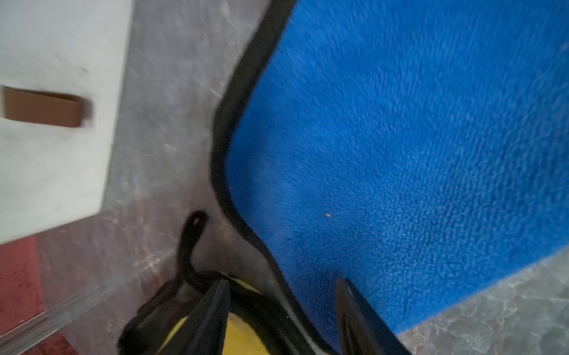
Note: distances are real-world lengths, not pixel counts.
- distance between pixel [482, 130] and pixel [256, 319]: 0.15 m.
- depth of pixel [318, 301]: 0.12 m.
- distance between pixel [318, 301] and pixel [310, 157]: 0.08 m.
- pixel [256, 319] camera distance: 0.13 m.
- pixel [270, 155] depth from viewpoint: 0.12 m.
